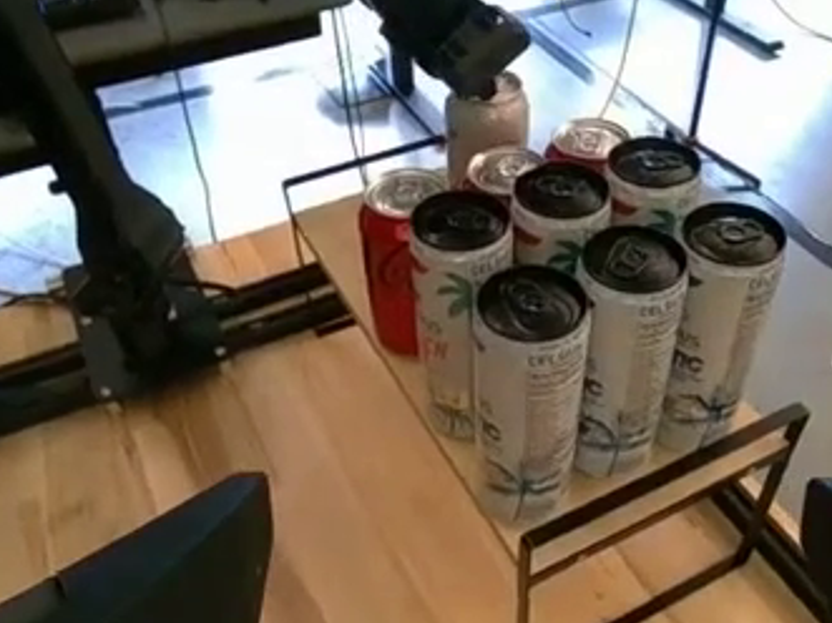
fingers to the canned beverage at pixel (634, 262) forward along the gripper's pointing direction: 312 mm
fingertip approach offset of the silver can at pixel (561, 192): 372 mm
fingertip-to-canned beverage at pixel (634, 262) lateral offset: Right by 67 mm
L/R of the red can at pixel (383, 224) w.r.t. gripper: Left
lateral gap from the jaws to the silver can at pixel (561, 192): Right by 34 mm
the red can at pixel (383, 224) depth value: 512 mm
